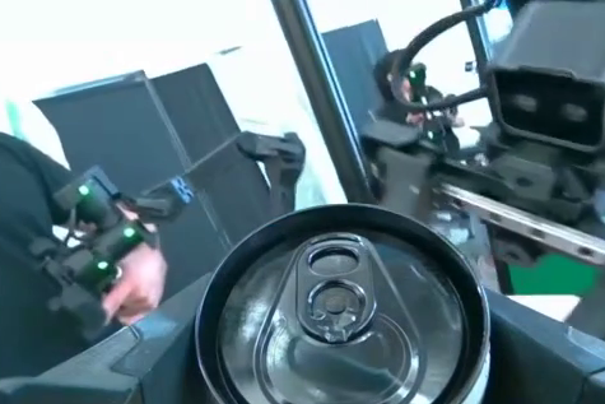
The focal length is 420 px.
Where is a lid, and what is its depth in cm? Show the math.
Position in the image: (339, 348)
Opposite edges: (216, 351), (462, 327)
Apparent span = sqrt((462 - 216)^2 + (351 - 327)^2) = 247 px
Actual span ≈ 4.7 cm
Distance from the camera = focal length * actual span / apparent span = 420 * 4.7 / 247 = 8.0 cm
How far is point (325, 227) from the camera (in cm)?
9.1
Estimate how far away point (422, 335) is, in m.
0.08
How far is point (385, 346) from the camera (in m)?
0.07
